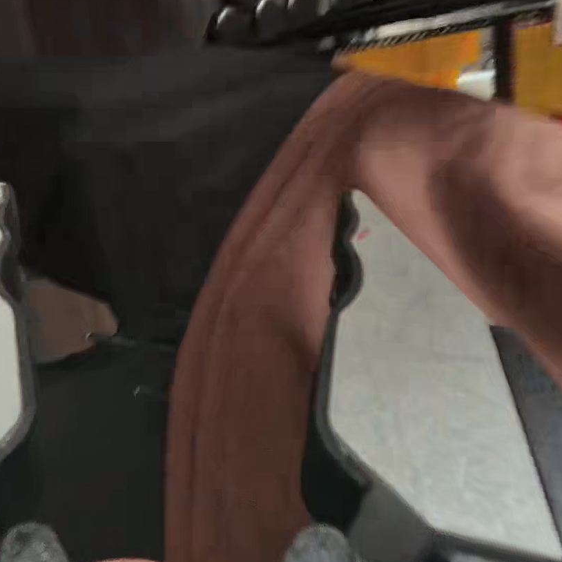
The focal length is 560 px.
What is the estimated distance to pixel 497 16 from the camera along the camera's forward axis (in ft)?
5.98

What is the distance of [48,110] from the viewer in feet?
1.22

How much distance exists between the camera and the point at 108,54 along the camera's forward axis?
116.8 centimetres

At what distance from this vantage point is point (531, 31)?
6.159 ft

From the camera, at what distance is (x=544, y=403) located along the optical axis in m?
0.09

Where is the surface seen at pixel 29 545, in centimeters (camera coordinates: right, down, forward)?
(-2.7, 2.8, 5.7)

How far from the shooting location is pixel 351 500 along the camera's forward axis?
0.07 metres

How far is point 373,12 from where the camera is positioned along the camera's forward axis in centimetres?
142.7

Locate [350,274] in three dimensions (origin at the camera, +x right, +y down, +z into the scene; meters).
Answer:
(0.011, -0.002, 0.106)

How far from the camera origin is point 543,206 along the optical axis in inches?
9.42

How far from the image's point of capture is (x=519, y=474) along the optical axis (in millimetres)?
75
